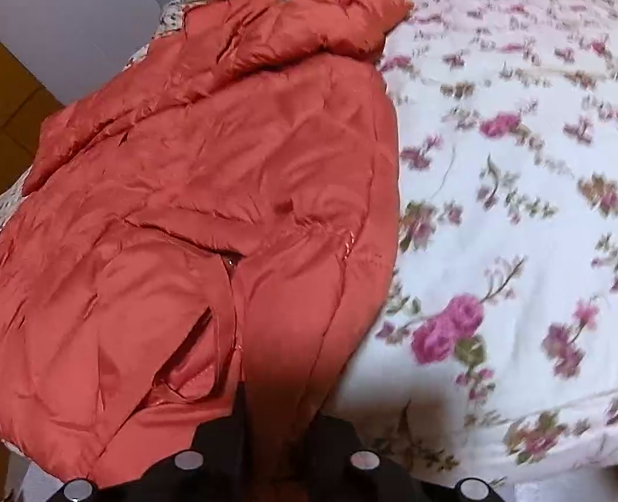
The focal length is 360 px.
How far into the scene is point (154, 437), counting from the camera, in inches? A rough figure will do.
Somewhere near 4 in.
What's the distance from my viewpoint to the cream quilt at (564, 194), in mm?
142 mm from the camera.
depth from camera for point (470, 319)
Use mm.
Approximately 127 mm.
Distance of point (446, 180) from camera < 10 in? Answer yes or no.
yes
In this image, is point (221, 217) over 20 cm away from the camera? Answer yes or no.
no
